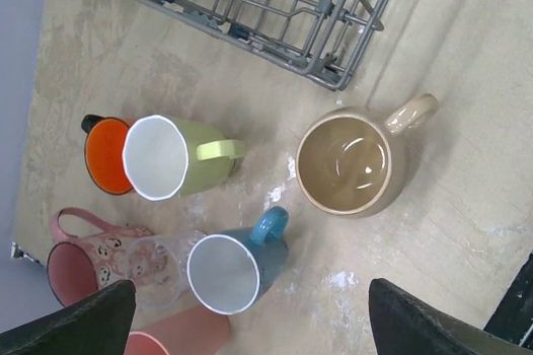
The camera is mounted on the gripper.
Input: Does the orange cup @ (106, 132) have to shift right to be in line with the gripper, which stays put? Reply YES or NO.
Output: YES
Input: How should the gripper move sideways to get away from the beige mug: to the left or to the right?
Output: left
Input: Advancing 50 centimeters: do the gripper fingertips stop short of the beige mug? Reply YES or NO.
Output: NO
Input: Suppose the gripper extends 13 centimeters forward. Do the fingertips end up beyond the point level with the orange cup? Reply YES or NO.
Output: NO
